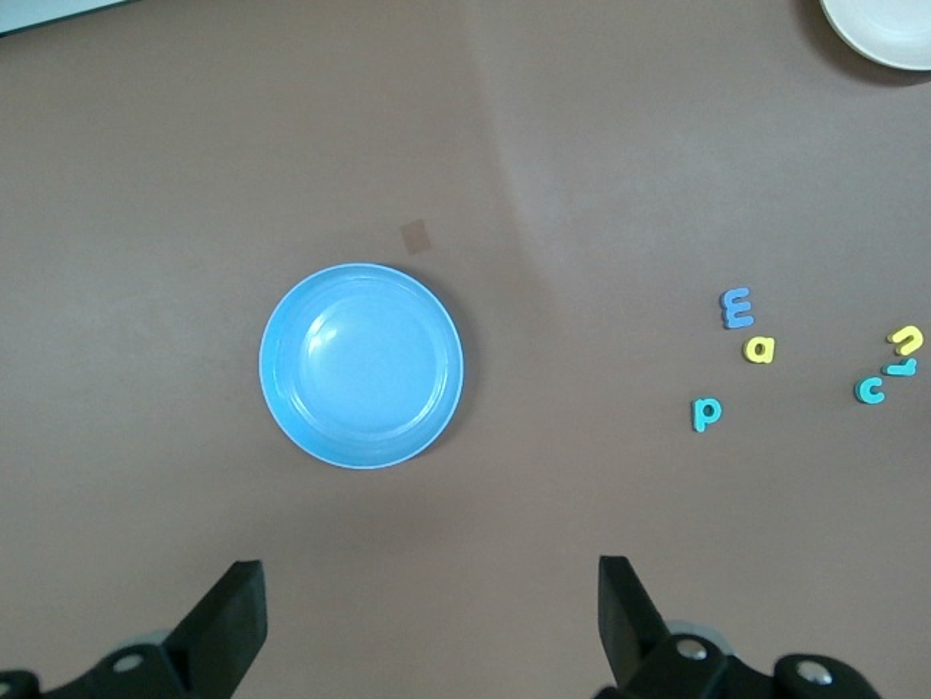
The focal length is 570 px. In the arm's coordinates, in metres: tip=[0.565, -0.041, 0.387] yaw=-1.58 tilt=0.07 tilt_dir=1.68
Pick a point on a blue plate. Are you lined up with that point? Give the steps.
Blue plate: pixel (360, 356)
Where the gripper would land: (488, 379)
Offset right in the image ~ -0.126 m
Offset up in the image ~ 0.026 m
Image right, in the arm's axes = (cos(yaw), sin(yaw)) = (cos(-1.58), sin(-1.58)) = (-0.009, -1.000)
Image up, in the arm's axes = (-sin(yaw), cos(yaw)) = (1.000, -0.009)
Move = offset right * image right + offset up * image up = -0.126 * (-0.009, -1.000) + 0.026 * (1.000, -0.009) = (0.027, 0.126) m
Target = tip + move = (0.565, -0.041) + (0.027, 0.126) = (0.592, 0.085) m
Distance to move = sqrt(0.027**2 + 0.126**2) = 0.129 m
Lined up (within 0.02 m)? 0.129 >= 0.02, so no
